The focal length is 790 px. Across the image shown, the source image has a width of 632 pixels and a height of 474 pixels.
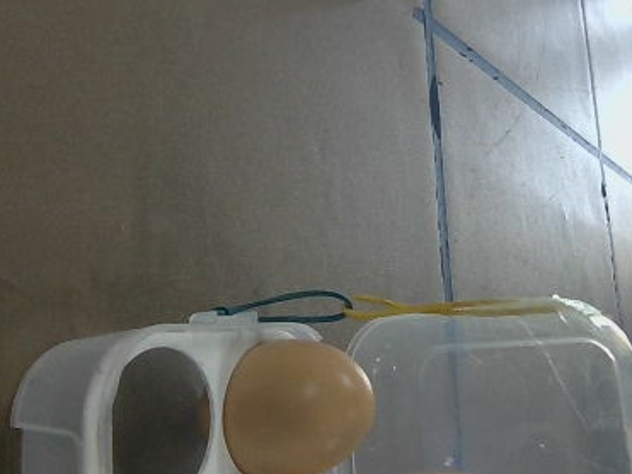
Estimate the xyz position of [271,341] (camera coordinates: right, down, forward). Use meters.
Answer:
(-0.014, 0.033, 0.253)

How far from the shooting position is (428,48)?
18.78 inches

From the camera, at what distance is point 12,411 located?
8.57 inches

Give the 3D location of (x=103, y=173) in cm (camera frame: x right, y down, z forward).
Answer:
(-6.7, -2.0, 25.3)

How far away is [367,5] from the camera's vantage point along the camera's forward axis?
41.8cm

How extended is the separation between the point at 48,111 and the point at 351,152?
0.174 meters

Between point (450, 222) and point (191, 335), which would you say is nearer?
point (191, 335)

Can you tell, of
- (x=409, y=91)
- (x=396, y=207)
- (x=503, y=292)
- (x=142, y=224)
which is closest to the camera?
(x=142, y=224)

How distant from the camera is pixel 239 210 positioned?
307 millimetres

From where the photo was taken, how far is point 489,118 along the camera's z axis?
552 millimetres

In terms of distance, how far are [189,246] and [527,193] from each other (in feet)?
1.243

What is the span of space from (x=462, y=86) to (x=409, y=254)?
15.3cm

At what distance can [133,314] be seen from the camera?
25.6cm

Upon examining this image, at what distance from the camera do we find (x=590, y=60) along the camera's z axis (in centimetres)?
84.4

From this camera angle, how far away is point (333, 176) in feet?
1.201

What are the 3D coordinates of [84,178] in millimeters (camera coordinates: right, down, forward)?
(-70, -18, 247)

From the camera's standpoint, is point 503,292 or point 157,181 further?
point 503,292

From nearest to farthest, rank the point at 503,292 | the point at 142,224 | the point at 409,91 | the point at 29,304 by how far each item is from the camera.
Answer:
the point at 29,304 < the point at 142,224 < the point at 409,91 < the point at 503,292

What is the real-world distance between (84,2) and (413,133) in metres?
0.228

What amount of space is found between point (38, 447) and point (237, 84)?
0.160m

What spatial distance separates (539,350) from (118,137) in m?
0.150

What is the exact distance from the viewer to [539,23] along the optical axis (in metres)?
0.693
